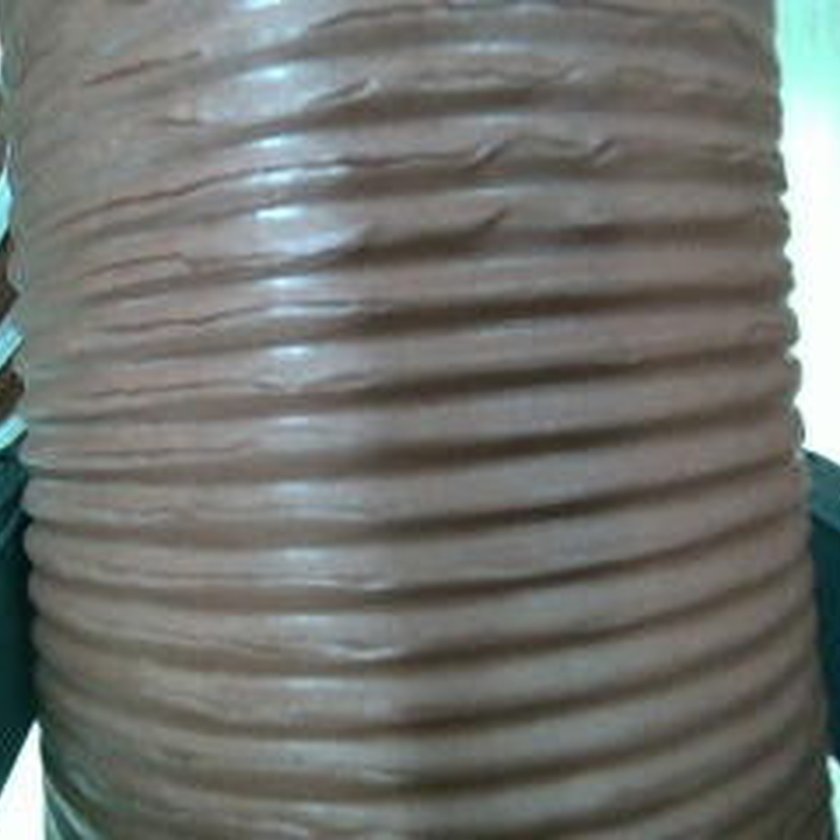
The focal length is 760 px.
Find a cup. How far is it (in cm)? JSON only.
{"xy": [404, 421], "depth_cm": 5.3}
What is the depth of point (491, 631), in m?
0.053
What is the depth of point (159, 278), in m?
0.058
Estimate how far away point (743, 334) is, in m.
0.060
